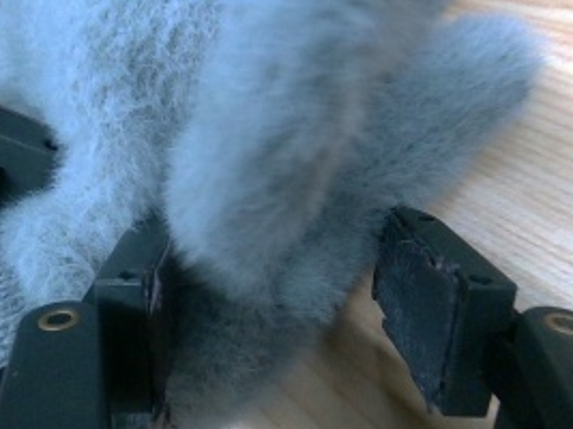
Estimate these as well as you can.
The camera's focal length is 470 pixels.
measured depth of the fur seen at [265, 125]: 82 mm
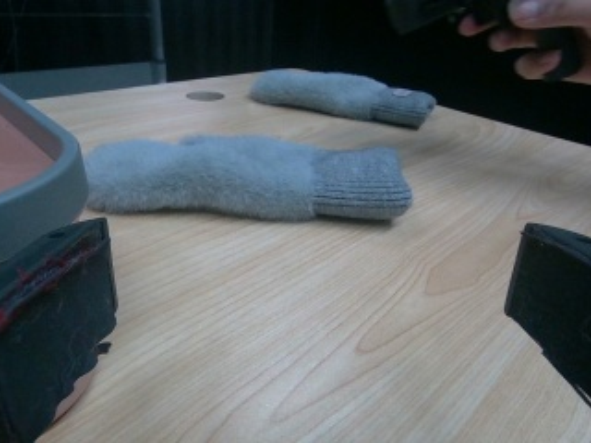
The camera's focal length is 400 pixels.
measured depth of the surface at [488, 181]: 350 mm
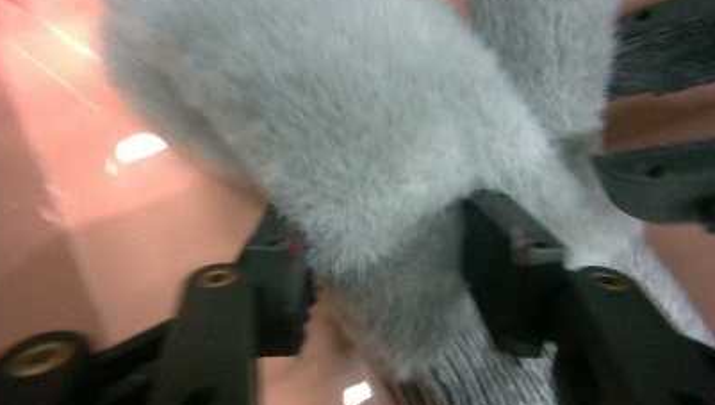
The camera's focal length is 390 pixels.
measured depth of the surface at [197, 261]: 134 mm
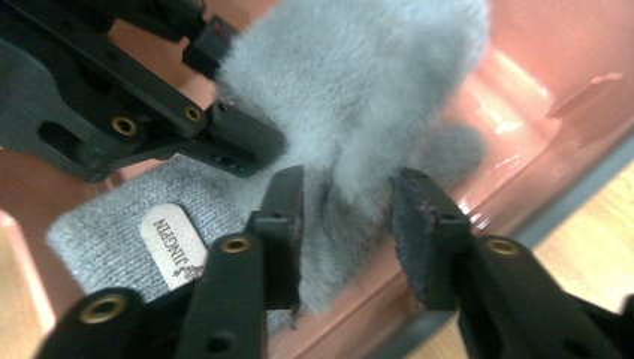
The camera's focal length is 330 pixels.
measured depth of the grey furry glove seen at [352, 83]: 125 mm
